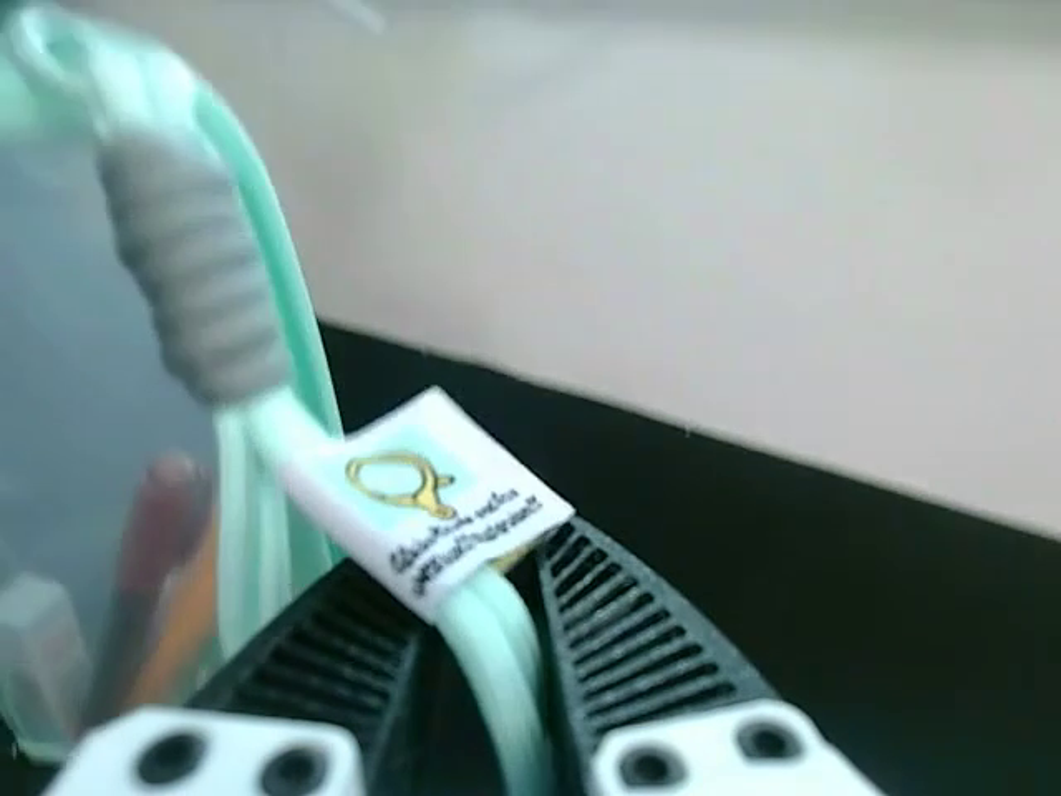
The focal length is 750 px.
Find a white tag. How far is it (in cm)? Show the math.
Pixel: (433, 501)
Opposite edges: (353, 556), (490, 437)
Size in pixels = √((490 − 353)² + (556 − 437)²) = 181 px
Actual size ≈ 2.8 cm
Distance = focal length × actual size / size in pixels = 750 × 2.8 / 181 = 11.6 cm
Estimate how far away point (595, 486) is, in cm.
37.6
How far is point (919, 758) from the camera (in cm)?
25.8
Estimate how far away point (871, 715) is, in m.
0.27
